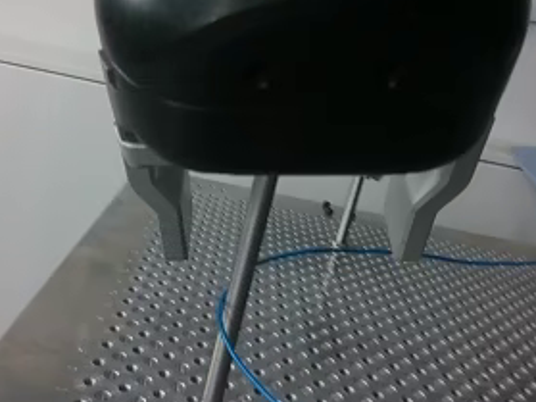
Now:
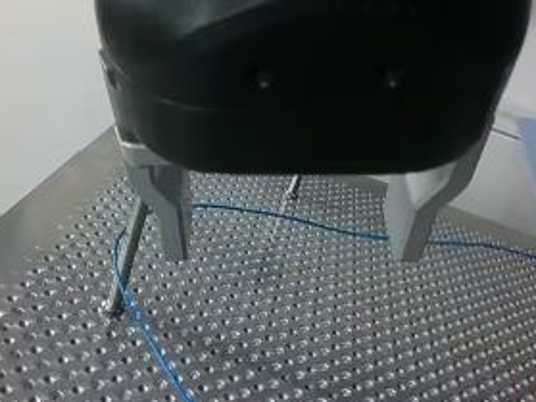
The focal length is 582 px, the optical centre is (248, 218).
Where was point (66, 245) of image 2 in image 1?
[116, 338]
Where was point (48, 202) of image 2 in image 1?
[76, 288]
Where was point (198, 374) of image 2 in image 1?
out of view
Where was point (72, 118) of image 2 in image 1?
[40, 210]
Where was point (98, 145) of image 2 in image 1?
[112, 216]
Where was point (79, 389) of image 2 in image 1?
out of view
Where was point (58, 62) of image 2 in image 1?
[21, 151]
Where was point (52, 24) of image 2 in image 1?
[11, 110]
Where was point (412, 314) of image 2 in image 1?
out of view
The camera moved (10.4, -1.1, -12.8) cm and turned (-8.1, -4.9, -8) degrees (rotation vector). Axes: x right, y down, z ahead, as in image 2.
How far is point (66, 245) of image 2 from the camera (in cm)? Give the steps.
Same point in image 1: (116, 338)
Lens distortion: small
Corrected for the turn = (116, 338) rotated by (8.1, 4.9, 8) degrees = (160, 238)
Parallax in x = 160 - 66 = 94 px
Pixels from centre = 160 - 248 = -88 px
Depth = (focal length * move right - pixels from centre * move ahead) / parallax = (582 * 10.4 - (-88) * (-12.8)) / 94 = (6052.8 - 1126.4) / 94 = 4926.4 / 94 = 52.4 cm
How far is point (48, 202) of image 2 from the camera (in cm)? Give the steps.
Same point in image 1: (76, 288)
Lens distortion: small
Corrected for the turn = (76, 288) rotated by (8.1, 4.9, 8) degrees = (127, 184)
Parallax in x = 127 - 48 = 79 px
Pixels from centre = 127 - 248 = -121 px
Depth = (focal length * move right - pixels from centre * move ahead) / parallax = (582 * 10.4 - (-121) * (-12.8)) / 79 = (6052.8 - 1548.8) / 79 = 4504 / 79 = 57.0 cm
